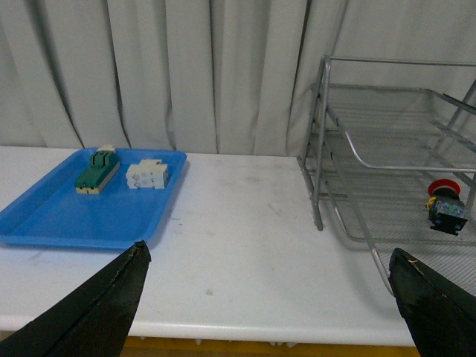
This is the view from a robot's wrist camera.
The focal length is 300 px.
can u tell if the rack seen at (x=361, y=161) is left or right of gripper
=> Right
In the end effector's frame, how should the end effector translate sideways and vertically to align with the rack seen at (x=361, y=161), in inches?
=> 6.0 in to the right / 4.0 in down
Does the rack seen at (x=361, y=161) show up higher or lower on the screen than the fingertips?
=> Higher
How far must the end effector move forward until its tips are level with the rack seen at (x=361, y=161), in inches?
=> 10.7 in
